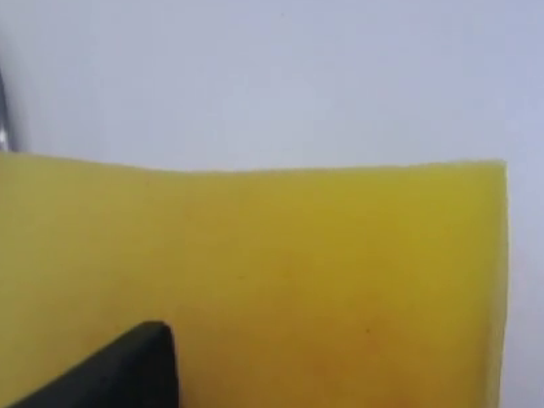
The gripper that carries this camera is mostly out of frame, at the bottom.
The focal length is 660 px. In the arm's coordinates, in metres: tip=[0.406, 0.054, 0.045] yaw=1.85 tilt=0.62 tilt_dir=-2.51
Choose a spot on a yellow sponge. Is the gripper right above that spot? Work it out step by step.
Yellow sponge: at (331, 300)
Where the gripper would land: (363, 405)
Gap right in the picture ≈ -0.007 m
Gap up in the picture ≈ 0.020 m
Picture right, in the arm's axes = (cos(yaw), sin(yaw)) = (cos(1.85), sin(1.85)) = (-0.276, 0.961)
Picture up, in the arm's axes = (-sin(yaw), cos(yaw)) = (-0.961, -0.276)
Move = gap right × picture right + gap up × picture up = -0.007 × (-0.276, 0.961) + 0.020 × (-0.961, -0.276) = (-0.017, -0.012) m
New position = tip + move = (0.406, 0.054) + (-0.017, -0.012) = (0.389, 0.042) m
Distance to move = √((-0.017)² + (-0.012)²) = 0.021 m
Lined up (within 0.02 m)? 0.021 ≥ 0.02, so no
